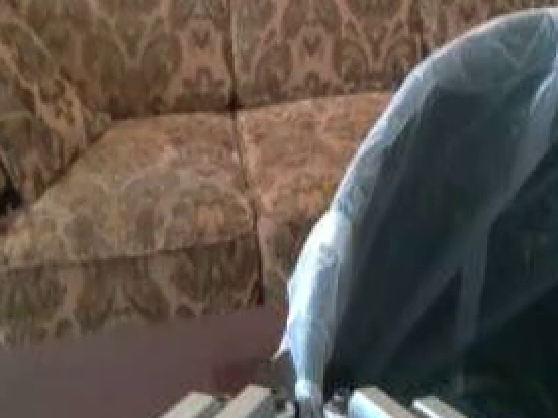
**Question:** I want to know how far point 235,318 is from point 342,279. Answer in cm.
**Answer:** It's about 67.9 centimeters.

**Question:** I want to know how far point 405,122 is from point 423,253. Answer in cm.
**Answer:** It's about 4.8 centimeters.

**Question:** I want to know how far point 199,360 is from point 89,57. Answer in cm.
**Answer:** It's about 106.0 centimeters.

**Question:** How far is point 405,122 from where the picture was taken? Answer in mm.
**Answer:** That's 264 millimeters.

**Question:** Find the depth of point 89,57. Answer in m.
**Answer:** 1.708 meters.

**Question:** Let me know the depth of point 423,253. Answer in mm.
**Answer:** Close to 287 millimeters.

